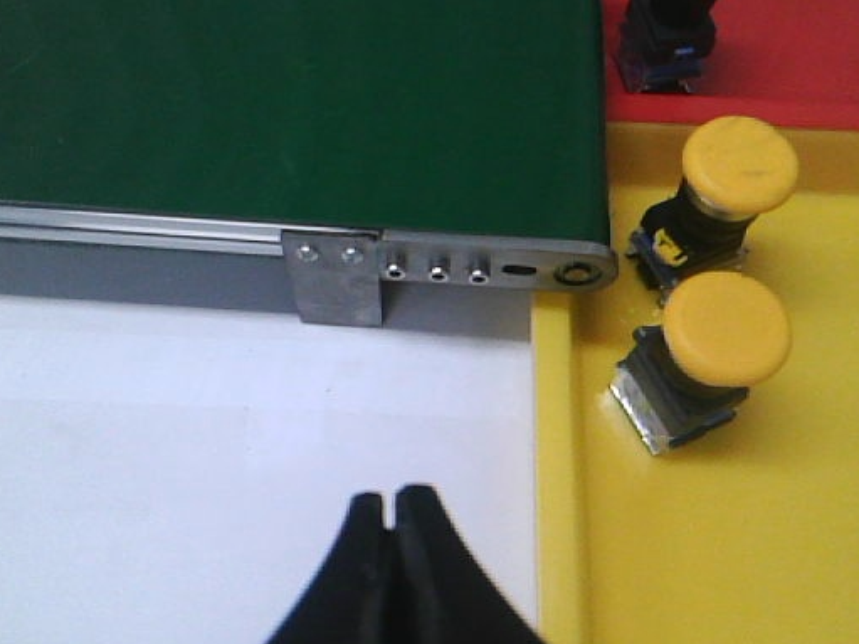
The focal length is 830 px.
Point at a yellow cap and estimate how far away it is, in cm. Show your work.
Position in the image: (725, 323)
Edge pixels: (663, 328), (789, 328)
Apparent size = 789 - 663 = 126 px
True size ~ 3.7 cm
Depth = focal length * true size / apparent size = 830 * 3.7 / 126 = 24.4 cm
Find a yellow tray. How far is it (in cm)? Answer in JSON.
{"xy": [737, 579], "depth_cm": 29.3}
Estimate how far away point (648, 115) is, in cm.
34.1
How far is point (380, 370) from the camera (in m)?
0.330
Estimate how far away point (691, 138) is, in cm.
28.1
